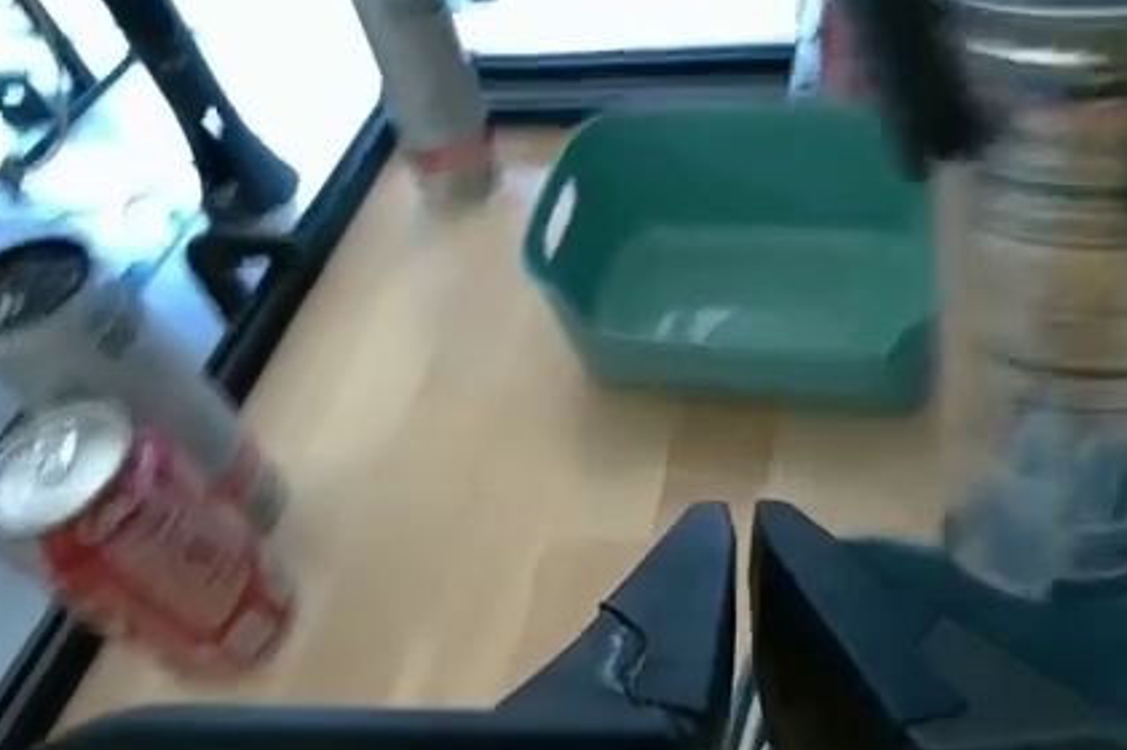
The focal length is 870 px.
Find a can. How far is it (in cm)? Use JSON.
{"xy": [103, 518], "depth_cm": 28.8}
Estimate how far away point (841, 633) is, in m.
0.069
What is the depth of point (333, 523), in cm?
41.6
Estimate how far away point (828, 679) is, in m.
0.070
